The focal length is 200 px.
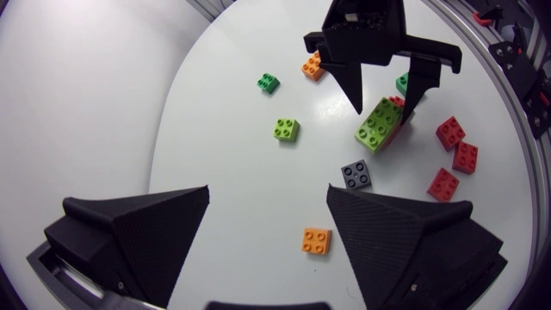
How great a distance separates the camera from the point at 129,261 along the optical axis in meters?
0.041

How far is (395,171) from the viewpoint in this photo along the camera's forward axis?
0.204 m

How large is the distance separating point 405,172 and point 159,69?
0.894 meters

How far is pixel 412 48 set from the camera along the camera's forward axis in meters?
0.113

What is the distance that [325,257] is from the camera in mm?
212

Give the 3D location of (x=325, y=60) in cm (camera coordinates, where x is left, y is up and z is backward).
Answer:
(-6.1, 8.1, -18.2)

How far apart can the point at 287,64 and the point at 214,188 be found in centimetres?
28.8

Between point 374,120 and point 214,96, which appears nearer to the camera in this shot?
point 374,120

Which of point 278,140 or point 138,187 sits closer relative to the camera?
point 278,140

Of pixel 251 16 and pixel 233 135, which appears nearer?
pixel 233 135

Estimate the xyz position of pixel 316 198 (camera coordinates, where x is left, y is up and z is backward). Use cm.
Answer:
(-6.8, -7.9, -25.2)

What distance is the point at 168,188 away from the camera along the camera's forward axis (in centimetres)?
46.0

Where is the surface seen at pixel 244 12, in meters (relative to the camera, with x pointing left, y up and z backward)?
(0.083, 0.479, -0.620)

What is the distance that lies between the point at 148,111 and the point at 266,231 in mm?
628

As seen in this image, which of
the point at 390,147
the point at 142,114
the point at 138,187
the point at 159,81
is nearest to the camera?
the point at 390,147

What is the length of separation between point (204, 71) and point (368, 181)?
1.837 ft

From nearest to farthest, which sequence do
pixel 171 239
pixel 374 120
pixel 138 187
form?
pixel 171 239, pixel 374 120, pixel 138 187

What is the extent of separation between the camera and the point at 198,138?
0.455m

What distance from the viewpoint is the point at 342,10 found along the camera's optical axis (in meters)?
0.109

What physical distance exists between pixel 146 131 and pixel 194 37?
2.105 ft

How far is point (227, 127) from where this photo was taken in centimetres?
40.7

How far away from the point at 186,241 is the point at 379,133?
204mm

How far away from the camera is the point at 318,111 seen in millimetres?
299
